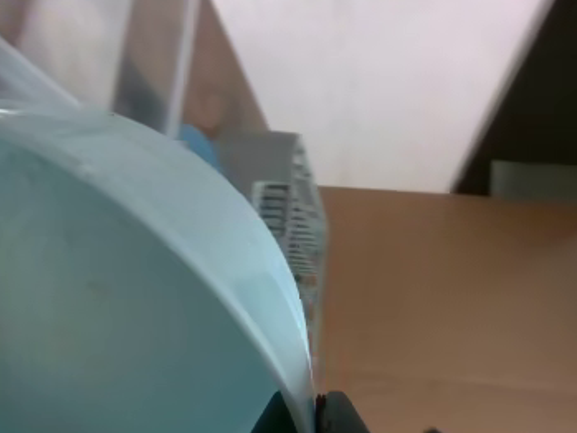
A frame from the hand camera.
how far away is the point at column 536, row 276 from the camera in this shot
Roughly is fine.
about 1.12 m
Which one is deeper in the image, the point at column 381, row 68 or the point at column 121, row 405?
the point at column 381, row 68
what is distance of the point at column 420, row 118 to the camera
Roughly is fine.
about 0.85 m
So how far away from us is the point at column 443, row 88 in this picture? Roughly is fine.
about 0.75 m
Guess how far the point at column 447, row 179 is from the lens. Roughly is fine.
about 1.12 m
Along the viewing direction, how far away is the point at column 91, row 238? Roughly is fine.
about 0.12 m
